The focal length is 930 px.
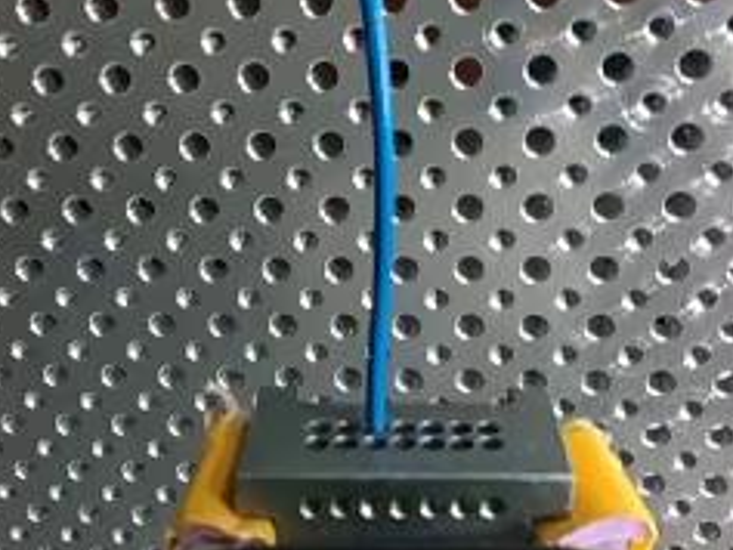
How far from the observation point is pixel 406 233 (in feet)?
0.921

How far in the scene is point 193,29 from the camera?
26.3cm

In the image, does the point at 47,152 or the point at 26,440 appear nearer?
the point at 47,152

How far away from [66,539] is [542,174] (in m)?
0.226

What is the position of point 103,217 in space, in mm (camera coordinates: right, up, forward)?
(-81, 18, 291)

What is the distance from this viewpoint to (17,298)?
1.016 feet

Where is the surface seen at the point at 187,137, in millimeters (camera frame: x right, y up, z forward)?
(-53, 40, 277)

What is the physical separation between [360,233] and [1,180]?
11.1cm

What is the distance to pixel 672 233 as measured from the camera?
0.271m

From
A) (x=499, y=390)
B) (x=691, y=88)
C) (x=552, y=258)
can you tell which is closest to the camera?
(x=691, y=88)

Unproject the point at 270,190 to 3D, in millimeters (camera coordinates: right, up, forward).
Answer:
(-29, 25, 281)

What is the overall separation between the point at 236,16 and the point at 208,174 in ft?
0.155

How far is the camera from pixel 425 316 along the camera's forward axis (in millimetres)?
292

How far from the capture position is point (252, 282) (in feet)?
0.967

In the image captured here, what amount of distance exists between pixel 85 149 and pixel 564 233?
0.146 meters

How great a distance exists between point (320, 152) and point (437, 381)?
8.4 centimetres

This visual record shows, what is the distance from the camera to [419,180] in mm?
273

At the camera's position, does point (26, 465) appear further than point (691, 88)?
Yes

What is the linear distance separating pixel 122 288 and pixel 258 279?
0.045 meters

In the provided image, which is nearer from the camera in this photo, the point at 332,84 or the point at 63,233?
the point at 332,84

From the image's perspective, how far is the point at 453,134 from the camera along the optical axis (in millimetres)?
266

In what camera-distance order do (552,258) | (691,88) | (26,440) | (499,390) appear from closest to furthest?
(691,88) → (552,258) → (499,390) → (26,440)

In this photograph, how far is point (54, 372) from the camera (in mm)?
323
